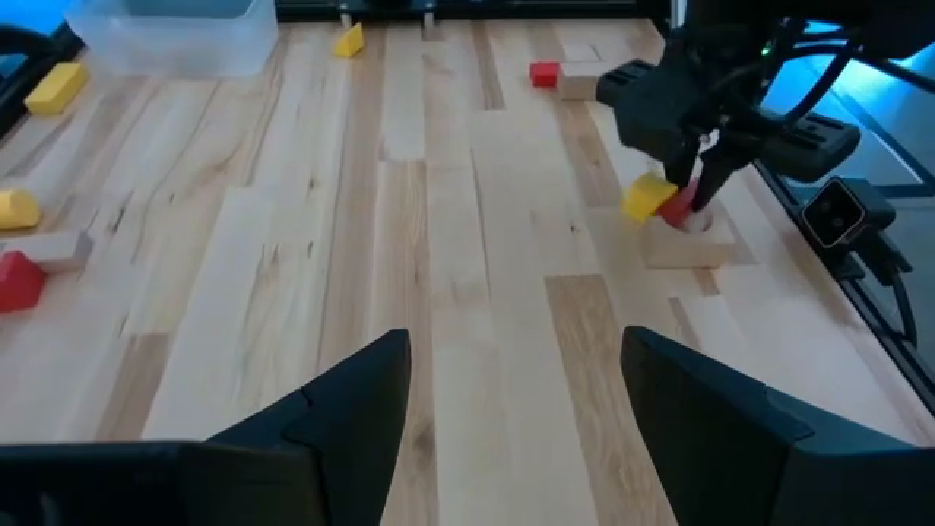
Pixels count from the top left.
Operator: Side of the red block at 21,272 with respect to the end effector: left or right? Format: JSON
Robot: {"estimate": "left"}
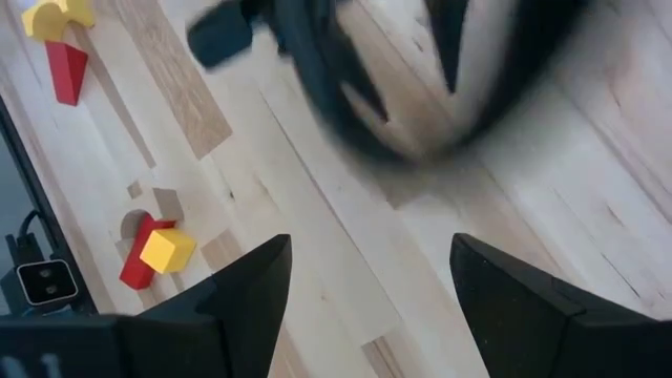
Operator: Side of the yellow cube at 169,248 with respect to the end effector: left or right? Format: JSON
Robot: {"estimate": "left"}
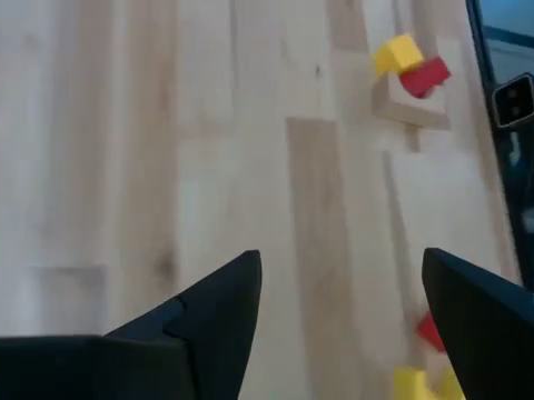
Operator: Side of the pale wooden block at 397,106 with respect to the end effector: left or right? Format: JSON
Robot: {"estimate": "right"}
